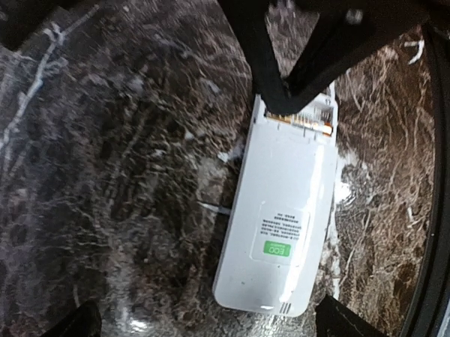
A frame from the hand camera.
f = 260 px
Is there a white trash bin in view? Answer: no
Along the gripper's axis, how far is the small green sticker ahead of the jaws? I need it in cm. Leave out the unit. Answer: 4.1
